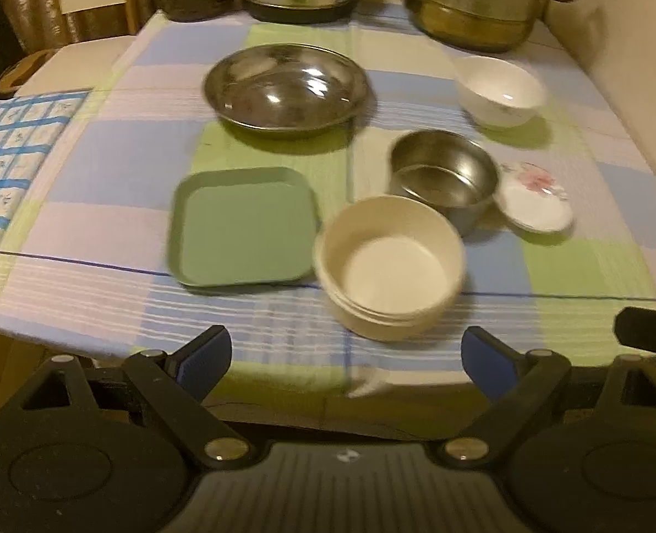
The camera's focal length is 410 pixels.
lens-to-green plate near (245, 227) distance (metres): 0.384
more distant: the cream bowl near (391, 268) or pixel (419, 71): pixel (419, 71)
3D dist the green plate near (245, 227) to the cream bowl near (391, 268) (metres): 0.142
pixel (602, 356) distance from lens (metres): 0.315
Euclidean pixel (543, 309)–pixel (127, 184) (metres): 0.446
